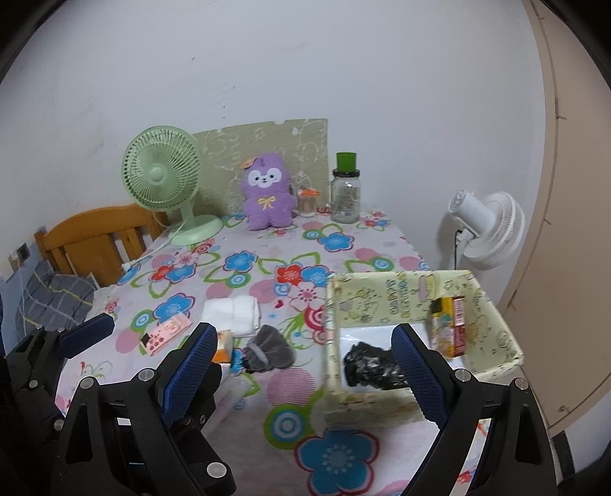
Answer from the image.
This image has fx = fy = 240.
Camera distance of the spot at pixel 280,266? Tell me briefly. It's 466mm away.
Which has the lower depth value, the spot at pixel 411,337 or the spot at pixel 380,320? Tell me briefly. Looks like the spot at pixel 411,337.
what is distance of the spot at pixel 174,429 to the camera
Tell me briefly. Around 63mm.
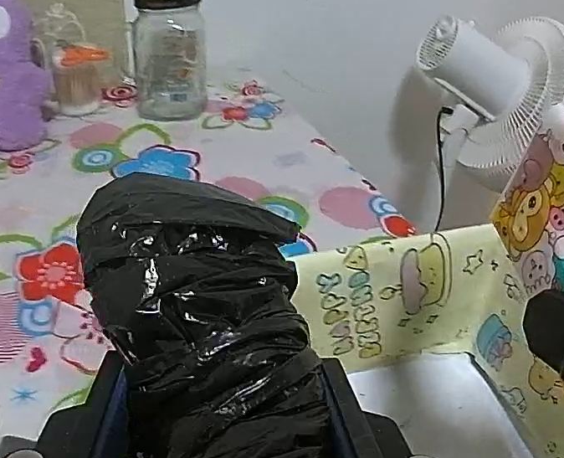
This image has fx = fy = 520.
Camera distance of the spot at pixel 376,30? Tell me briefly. It's 757mm away.
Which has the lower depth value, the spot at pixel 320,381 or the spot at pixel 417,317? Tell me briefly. Looks like the spot at pixel 320,381.
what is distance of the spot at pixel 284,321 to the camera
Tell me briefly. Around 108mm.
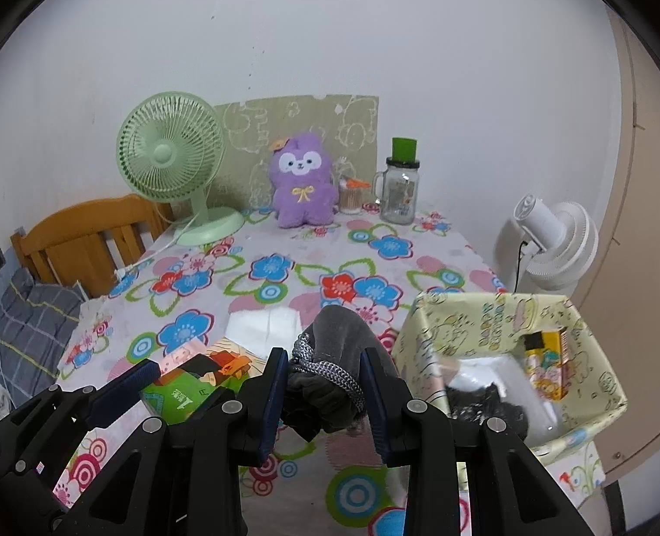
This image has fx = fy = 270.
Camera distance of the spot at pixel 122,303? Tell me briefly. It's 356mm away.
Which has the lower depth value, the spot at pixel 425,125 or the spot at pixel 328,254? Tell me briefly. Looks like the spot at pixel 328,254.
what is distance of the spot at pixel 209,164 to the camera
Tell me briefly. Around 421mm.
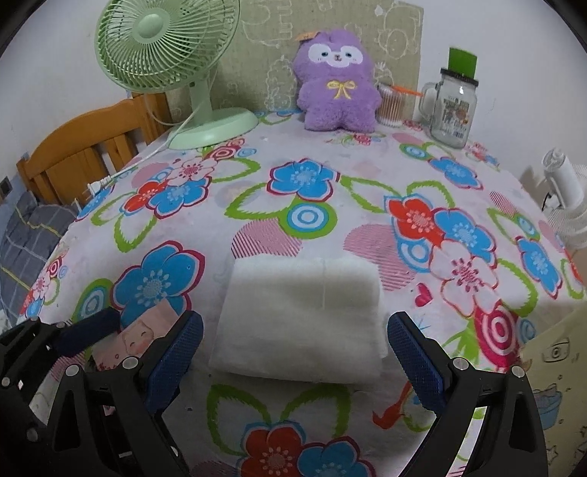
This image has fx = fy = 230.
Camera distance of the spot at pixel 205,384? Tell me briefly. It's 105mm away.
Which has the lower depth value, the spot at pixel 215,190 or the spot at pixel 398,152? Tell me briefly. Looks like the spot at pixel 215,190.
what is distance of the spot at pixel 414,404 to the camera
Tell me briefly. Around 90mm.
